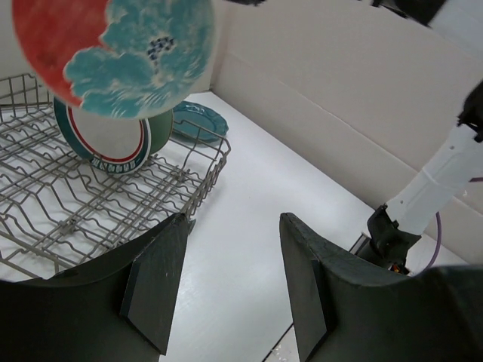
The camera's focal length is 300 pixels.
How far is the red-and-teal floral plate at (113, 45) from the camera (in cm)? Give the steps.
True size ≈ 19.5 cm
Edge pixels: (26, 59), (208, 59)
Apparent size = 208 - 26 = 182 px
Distance = focal length · true size / apparent size = 300 · 19.5 / 182 = 32.1 cm
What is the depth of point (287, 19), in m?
0.87
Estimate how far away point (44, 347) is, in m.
0.05
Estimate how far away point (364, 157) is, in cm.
85.2
